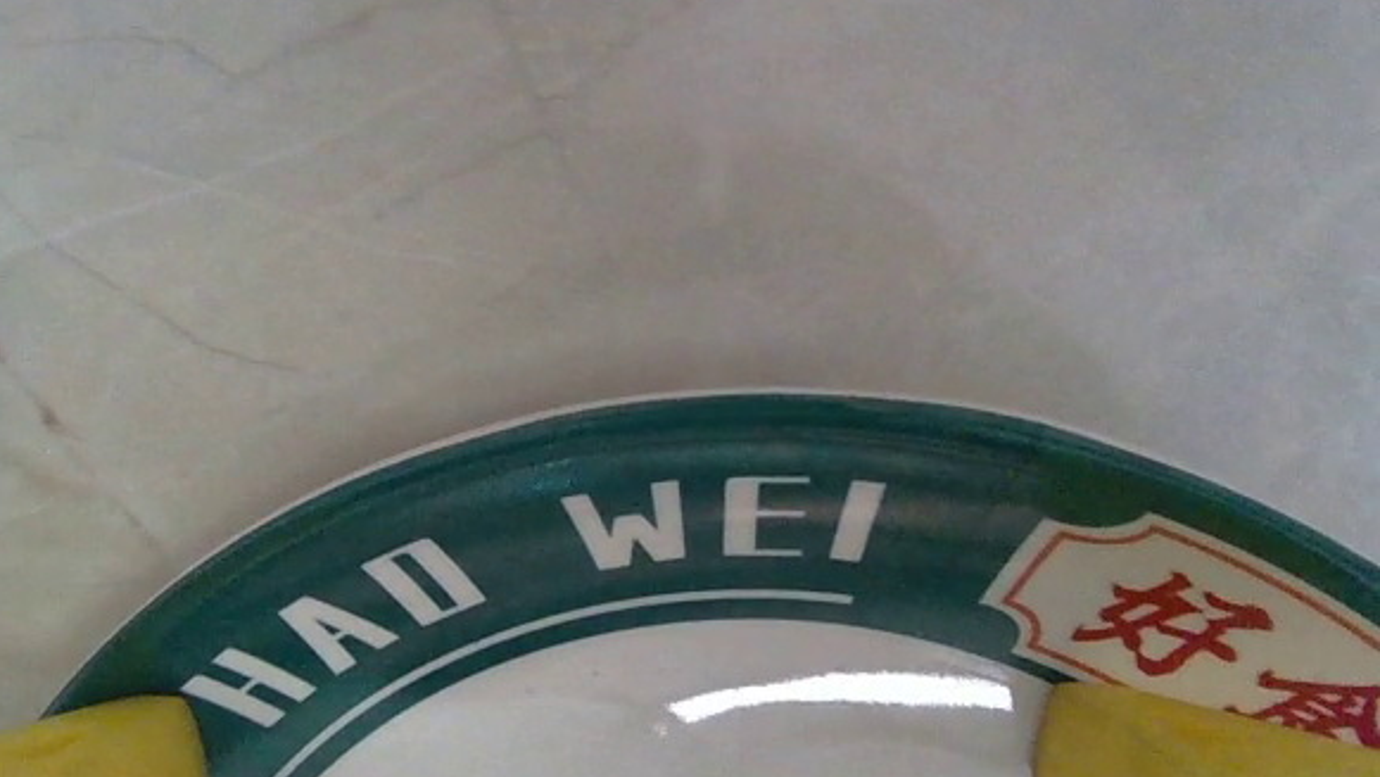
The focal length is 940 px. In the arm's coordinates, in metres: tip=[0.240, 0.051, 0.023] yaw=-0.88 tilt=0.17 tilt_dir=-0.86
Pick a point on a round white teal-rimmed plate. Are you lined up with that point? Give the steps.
Round white teal-rimmed plate: at (644, 528)
Going straight down, the gripper lands at: (608, 712)
Error right in the picture ≈ 0.003 m
Error up in the picture ≈ 0.024 m
Picture right, in the arm's axes = (cos(yaw), sin(yaw)) = (cos(-0.88), sin(-0.88)) = (0.637, -0.771)
Picture up, in the arm's axes = (-sin(yaw), cos(yaw)) = (0.771, 0.637)
Move = error right × picture right + error up × picture up = 0.003 × (0.637, -0.771) + 0.024 × (0.771, 0.637) = (0.020, 0.013) m
Target = tip + move = (0.240, 0.051) + (0.020, 0.013) = (0.260, 0.064) m
Distance to move = √(0.020² + 0.013²) = 0.024 m
Lined up (within 0.02 m)? 0.024 ≥ 0.02, so no
